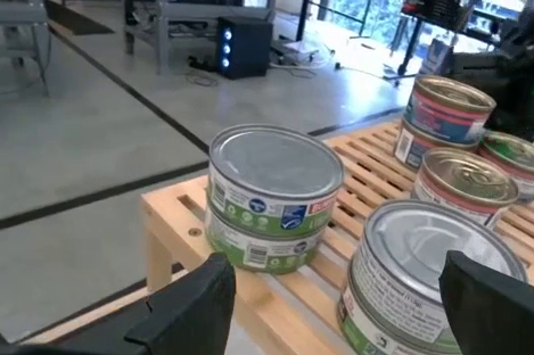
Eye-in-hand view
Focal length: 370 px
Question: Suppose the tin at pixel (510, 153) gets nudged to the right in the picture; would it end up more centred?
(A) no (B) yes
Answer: A

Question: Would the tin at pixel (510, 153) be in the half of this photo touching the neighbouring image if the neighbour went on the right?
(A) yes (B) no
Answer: A

